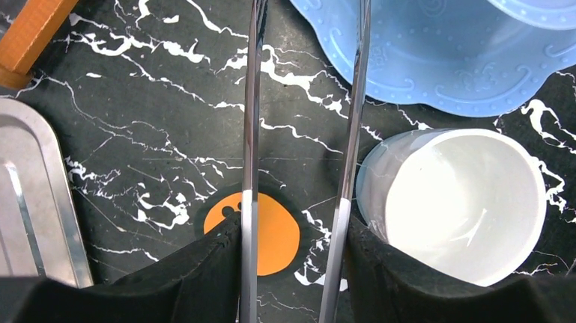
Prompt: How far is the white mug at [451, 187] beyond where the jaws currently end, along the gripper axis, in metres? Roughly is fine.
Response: 0.07

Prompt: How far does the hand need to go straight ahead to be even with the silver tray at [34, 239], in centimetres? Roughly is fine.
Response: 4

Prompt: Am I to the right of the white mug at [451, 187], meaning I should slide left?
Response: No

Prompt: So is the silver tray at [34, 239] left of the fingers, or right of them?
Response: left

